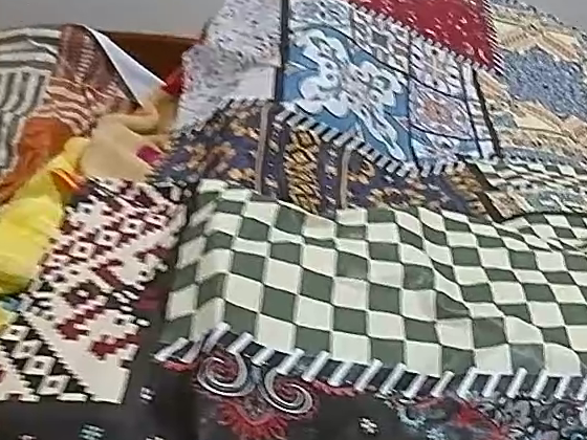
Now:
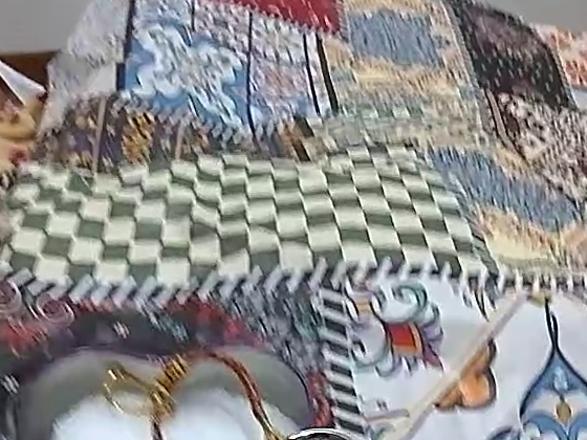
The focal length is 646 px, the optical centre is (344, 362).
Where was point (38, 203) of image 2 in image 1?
[244, 240]
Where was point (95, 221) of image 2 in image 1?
[321, 277]
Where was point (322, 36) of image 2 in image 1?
[478, 69]
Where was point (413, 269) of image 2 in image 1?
out of view
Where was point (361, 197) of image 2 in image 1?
out of view
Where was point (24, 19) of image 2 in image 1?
out of view
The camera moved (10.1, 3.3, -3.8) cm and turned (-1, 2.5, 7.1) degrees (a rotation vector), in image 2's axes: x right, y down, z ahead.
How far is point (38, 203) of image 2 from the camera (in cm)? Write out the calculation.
In image 1: (244, 240)
Lens distortion: too large to triangulate
Depth ≈ 30.8 cm
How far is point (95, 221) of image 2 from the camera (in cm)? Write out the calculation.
In image 1: (321, 277)
Lens distortion: too large to triangulate
Depth ≈ 30.7 cm
